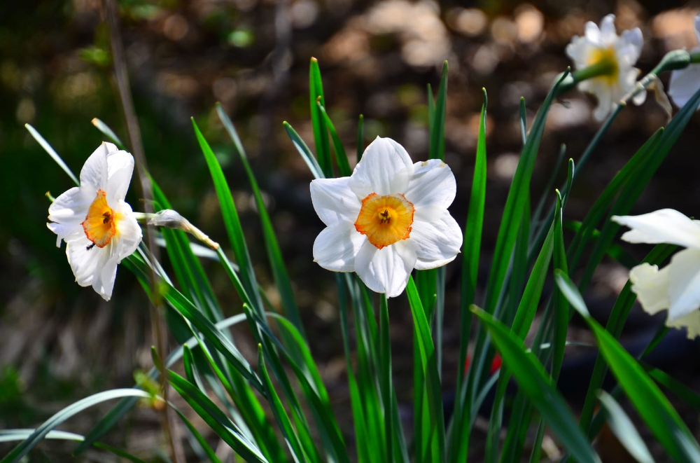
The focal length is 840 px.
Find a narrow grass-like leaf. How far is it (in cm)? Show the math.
Position in the image: (516, 205)
Edges: (486, 310), (558, 81)
Size in pixels = sqrt((558 - 486)**2 + (310 - 81)**2) = 240 px
Physical size ~ 11.9 cm
Depth = focal length * physical size / size in pixels = 840 * 11.9 / 240 = 41.6 cm
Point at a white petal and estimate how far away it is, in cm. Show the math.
Position in the image: (381, 169)
Edges: (355, 192), (405, 150)
Size in pixels = sqrt((405 - 355)**2 + (192 - 150)**2) = 65 px
Physical size ~ 2.8 cm
Depth = focal length * physical size / size in pixels = 840 * 2.8 / 65 = 36.2 cm
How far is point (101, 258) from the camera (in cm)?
35.5
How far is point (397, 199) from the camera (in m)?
0.359
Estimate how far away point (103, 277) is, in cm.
35.2
